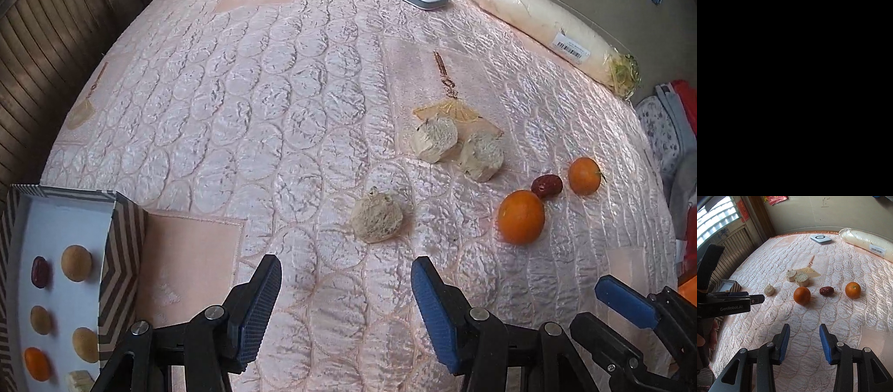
[request] Camera distance of the spot at pixel [788, 282]?
[reply] 23.5 centimetres
[request] Camera distance of the red date located at [826, 290]?
[reply] 17.2 centimetres
[request] Camera distance of the spot at pixel [817, 294]?
[reply] 19.1 centimetres
[request] Camera distance of the spot at pixel [875, 333]?
[reply] 10.5 centimetres
[request] Camera distance of the spot at pixel [776, 353]?
[reply] 6.6 centimetres
[request] Camera distance of the spot at pixel [756, 299]?
[reply] 16.7 centimetres
